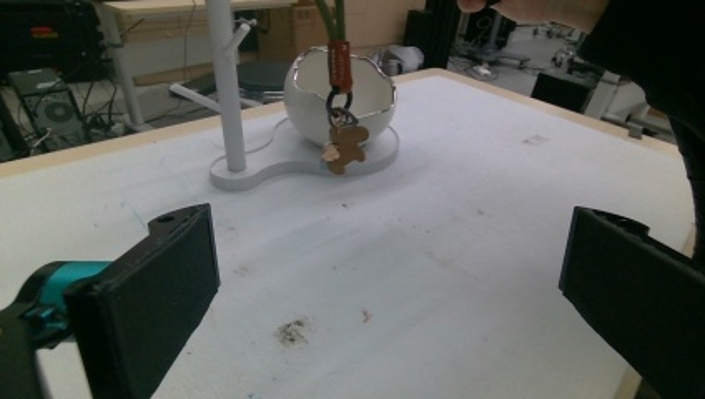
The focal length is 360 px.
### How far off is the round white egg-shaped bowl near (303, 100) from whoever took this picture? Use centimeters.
About 39.8 centimeters

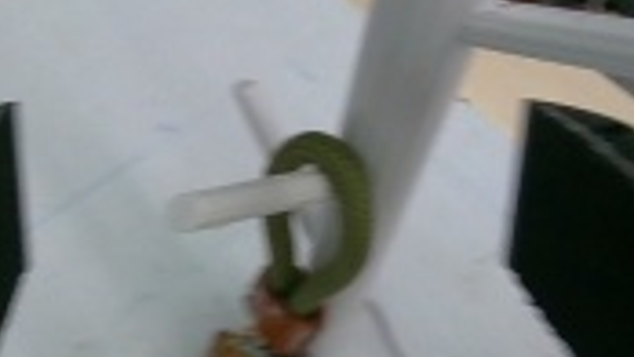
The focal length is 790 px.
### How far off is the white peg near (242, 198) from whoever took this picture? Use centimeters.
About 14.5 centimeters

